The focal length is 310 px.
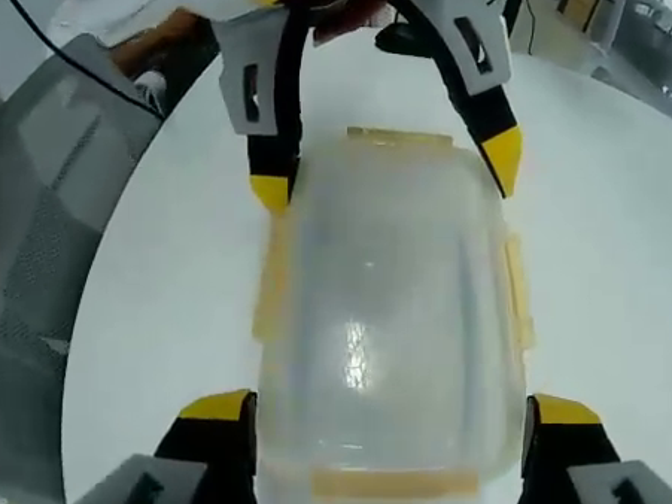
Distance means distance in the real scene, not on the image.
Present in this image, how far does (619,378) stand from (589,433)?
177 mm

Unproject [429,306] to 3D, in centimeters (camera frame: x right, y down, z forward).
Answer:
(5.0, 3.0, 16.3)

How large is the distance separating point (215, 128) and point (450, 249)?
261 mm

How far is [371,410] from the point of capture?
148 millimetres

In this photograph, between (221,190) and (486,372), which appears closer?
(486,372)

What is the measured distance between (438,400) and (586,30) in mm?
4661

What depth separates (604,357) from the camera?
0.527ft

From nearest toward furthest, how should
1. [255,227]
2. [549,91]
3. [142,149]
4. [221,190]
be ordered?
[255,227]
[221,190]
[142,149]
[549,91]

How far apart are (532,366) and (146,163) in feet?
1.26

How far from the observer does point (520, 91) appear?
1.040 ft

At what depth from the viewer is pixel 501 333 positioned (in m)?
0.15

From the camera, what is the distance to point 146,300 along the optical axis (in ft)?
0.68

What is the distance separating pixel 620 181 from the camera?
0.793ft

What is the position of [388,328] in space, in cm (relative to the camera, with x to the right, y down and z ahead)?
(2.7, 4.1, 16.3)

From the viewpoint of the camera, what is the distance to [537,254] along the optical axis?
0.21 meters

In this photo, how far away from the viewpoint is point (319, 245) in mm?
175

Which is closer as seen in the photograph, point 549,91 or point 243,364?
point 243,364
